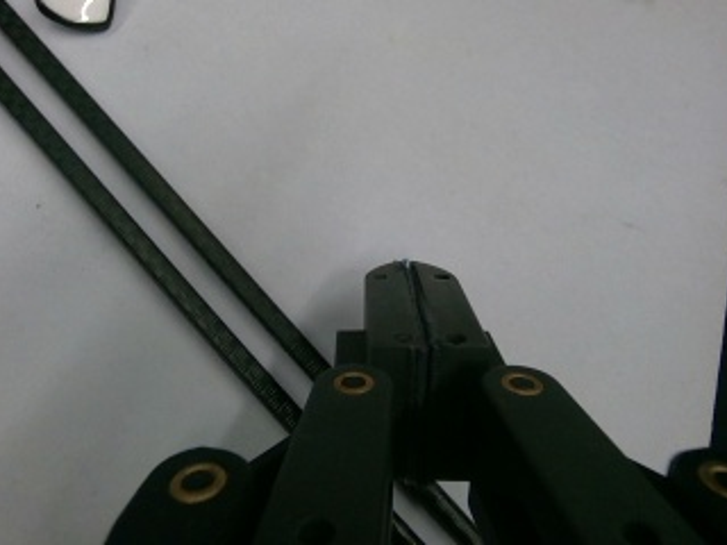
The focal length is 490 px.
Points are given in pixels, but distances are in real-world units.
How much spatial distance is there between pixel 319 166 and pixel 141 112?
0.153 feet

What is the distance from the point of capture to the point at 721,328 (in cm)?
13.1

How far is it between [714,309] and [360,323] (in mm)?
98

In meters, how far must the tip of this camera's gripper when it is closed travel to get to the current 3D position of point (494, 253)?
0.030

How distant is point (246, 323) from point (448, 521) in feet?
0.186

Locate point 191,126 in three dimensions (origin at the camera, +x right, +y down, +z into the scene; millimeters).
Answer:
(-44, -37, 125)

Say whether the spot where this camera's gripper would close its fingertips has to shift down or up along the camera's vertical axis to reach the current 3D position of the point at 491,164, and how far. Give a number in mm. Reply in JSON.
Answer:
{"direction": "up", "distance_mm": 36}

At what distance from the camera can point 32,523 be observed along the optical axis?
0.088 metres

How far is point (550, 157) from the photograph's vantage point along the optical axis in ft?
0.467

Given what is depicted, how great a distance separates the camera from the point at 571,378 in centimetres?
11.8

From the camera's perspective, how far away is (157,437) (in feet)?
0.319

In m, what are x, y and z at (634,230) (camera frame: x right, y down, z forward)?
(0.076, -0.012, 0.138)

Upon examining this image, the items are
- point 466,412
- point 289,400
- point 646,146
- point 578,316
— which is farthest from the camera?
point 646,146

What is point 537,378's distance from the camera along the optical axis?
0.231ft

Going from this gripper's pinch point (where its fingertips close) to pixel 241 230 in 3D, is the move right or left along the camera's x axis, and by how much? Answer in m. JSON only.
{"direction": "left", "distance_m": 0.039}

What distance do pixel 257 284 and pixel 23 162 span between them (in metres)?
0.062

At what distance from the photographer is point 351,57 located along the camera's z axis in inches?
5.62

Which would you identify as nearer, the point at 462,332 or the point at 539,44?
the point at 462,332

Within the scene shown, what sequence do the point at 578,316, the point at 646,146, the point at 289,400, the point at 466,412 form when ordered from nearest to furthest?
the point at 466,412, the point at 289,400, the point at 578,316, the point at 646,146

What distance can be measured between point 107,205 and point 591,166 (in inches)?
5.13

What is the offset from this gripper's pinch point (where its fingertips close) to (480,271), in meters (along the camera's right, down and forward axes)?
(0.019, -0.007, 0.012)

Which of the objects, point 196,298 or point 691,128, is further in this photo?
point 691,128

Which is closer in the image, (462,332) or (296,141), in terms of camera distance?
(462,332)

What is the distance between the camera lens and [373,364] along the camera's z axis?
7.5 centimetres

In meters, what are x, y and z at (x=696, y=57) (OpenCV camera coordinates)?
(0.117, -0.075, 0.171)

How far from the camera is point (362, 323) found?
0.113m

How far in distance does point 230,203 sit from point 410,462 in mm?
74
